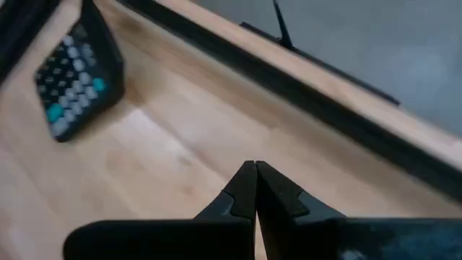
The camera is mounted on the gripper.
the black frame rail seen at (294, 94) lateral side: right
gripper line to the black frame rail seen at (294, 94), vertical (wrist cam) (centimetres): up 1.0
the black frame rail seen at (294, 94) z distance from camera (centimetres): 21.9
